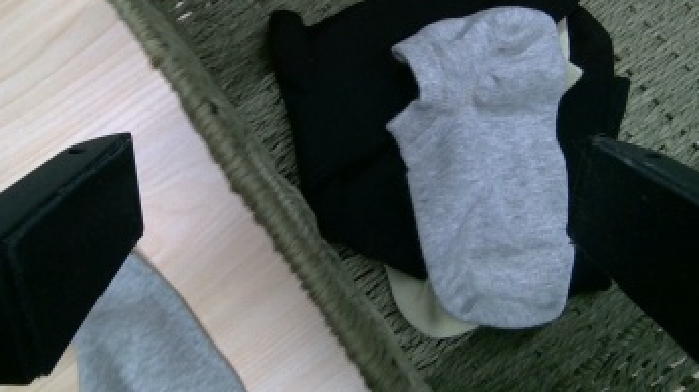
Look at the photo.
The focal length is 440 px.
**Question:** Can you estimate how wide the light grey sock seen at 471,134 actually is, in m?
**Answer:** It's about 0.069 m across.

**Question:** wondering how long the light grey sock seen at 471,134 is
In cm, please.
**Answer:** 13.0 cm, roughly.

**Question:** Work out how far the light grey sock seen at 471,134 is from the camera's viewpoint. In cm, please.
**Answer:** Maybe 19.3 cm.

